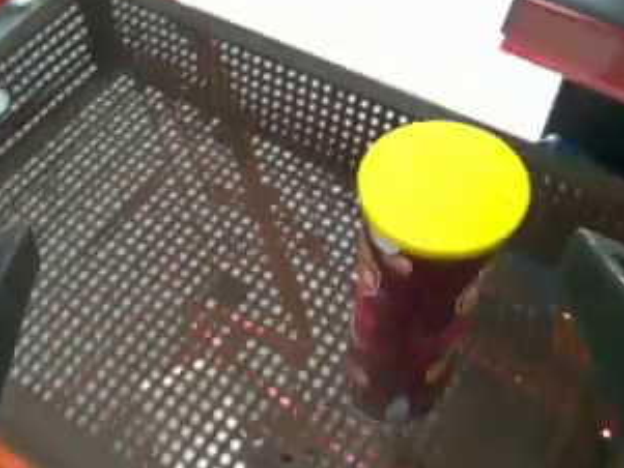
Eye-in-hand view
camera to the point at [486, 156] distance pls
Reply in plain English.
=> The distance between the lens and the point at [486, 156] is 30.9 cm.
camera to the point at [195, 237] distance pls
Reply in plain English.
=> The distance between the lens and the point at [195, 237] is 54.7 cm.
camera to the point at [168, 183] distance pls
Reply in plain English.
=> The distance between the lens and the point at [168, 183] is 57.1 cm.
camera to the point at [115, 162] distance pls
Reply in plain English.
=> The distance between the lens and the point at [115, 162] is 58.0 cm.
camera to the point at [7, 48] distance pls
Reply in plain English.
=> The distance between the lens and the point at [7, 48] is 54.1 cm.
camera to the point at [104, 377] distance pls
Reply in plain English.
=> The distance between the lens and the point at [104, 377] is 47.8 cm.
